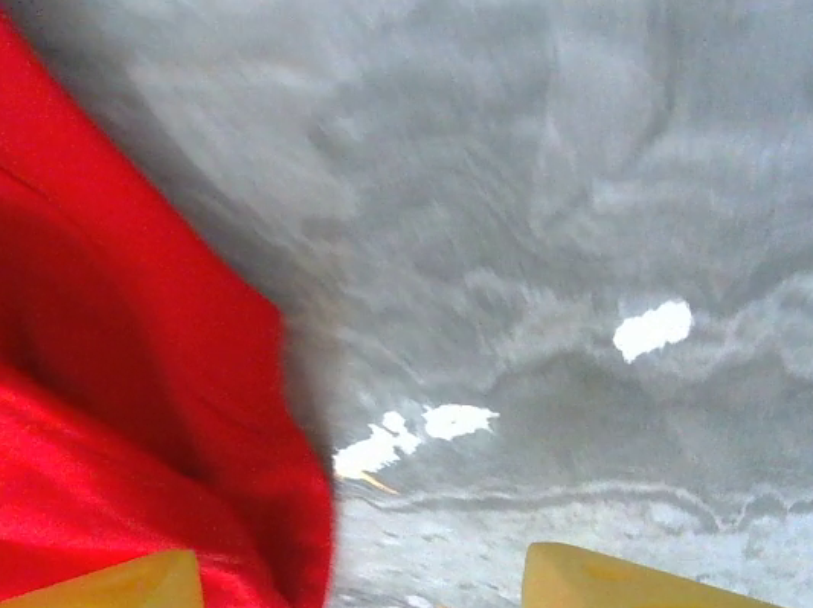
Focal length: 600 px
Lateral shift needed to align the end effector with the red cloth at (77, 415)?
Left by 0.051 meters
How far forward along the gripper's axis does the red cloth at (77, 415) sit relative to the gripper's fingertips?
0.023 meters
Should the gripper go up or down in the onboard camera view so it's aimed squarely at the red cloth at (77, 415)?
Up
